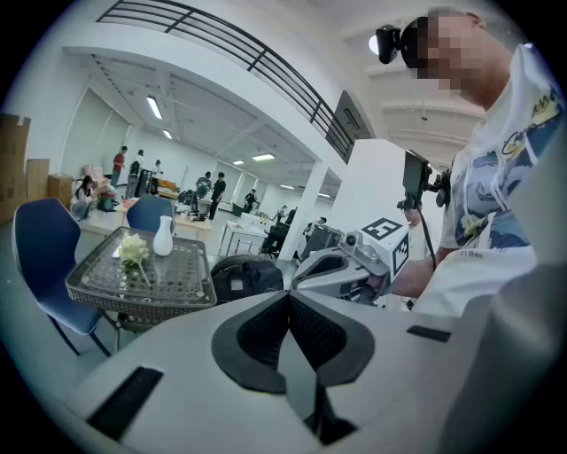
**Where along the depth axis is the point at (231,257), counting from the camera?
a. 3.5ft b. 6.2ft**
a

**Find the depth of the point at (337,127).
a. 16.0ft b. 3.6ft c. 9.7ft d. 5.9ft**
c

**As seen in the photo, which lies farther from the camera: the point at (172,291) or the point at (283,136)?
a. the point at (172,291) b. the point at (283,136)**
b

